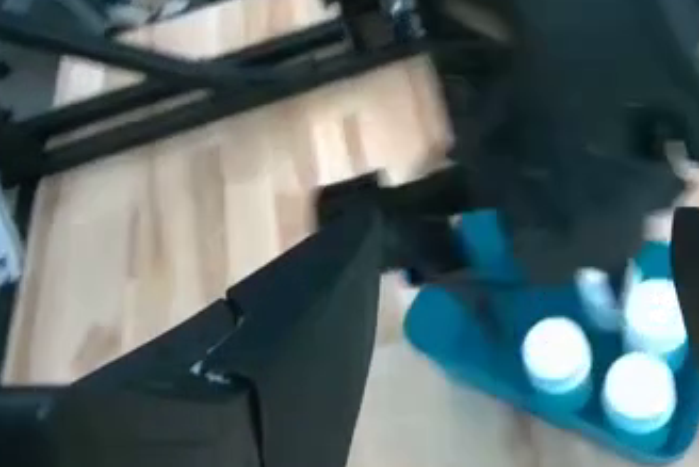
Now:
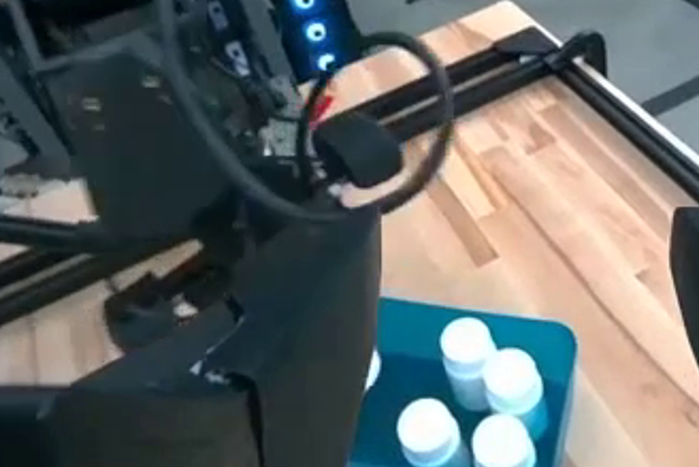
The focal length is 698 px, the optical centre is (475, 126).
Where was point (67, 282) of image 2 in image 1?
[185, 117]
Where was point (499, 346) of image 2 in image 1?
[646, 275]
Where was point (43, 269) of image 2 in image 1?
[167, 98]
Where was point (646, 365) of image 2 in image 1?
out of view
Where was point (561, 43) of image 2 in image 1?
out of view
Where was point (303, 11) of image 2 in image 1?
out of view
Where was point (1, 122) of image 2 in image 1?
out of view
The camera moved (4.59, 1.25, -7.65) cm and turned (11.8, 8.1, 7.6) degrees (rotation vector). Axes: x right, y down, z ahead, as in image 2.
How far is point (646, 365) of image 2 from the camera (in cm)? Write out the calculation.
Same point in image 1: out of view, so can't triangulate
Estimated depth: about 53.7 cm
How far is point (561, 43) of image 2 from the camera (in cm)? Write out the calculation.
Same point in image 1: out of view, so can't triangulate
Estimated depth: about 84.6 cm
